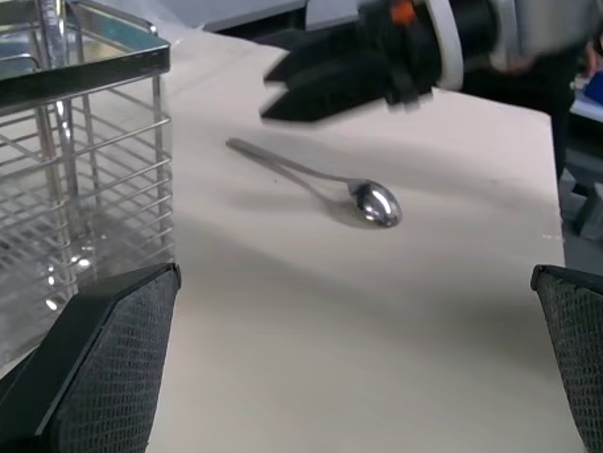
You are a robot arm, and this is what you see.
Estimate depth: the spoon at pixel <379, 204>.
Around 383 millimetres.
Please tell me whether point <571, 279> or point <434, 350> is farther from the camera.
Point <434, 350>.
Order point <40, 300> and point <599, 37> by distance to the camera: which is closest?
Point <40, 300>.
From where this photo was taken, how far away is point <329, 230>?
Around 373 millimetres.
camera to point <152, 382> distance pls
Around 86 millimetres.
